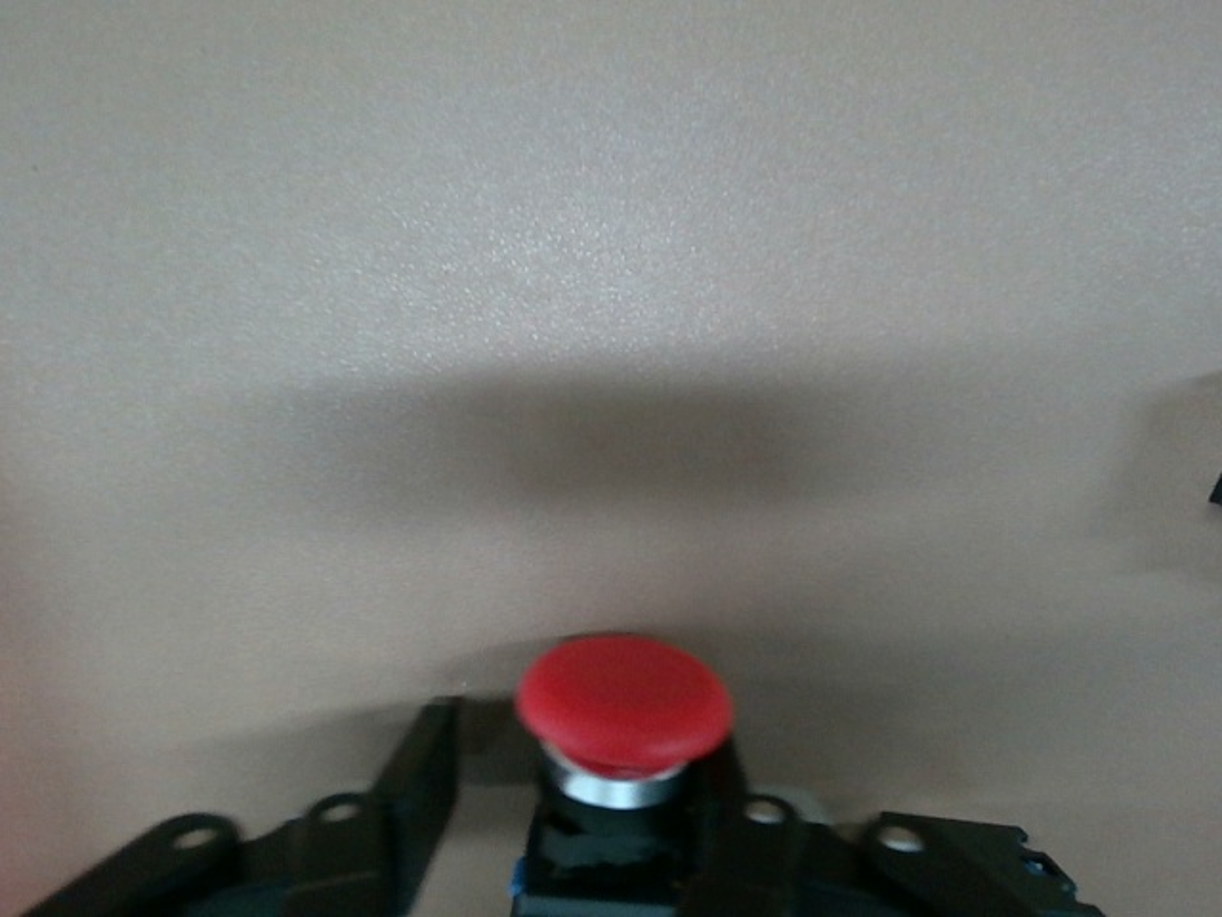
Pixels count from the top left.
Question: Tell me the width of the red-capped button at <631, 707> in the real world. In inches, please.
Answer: I'd estimate 1.5 inches.

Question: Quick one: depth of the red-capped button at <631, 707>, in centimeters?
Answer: Depth: 12.5 centimeters.

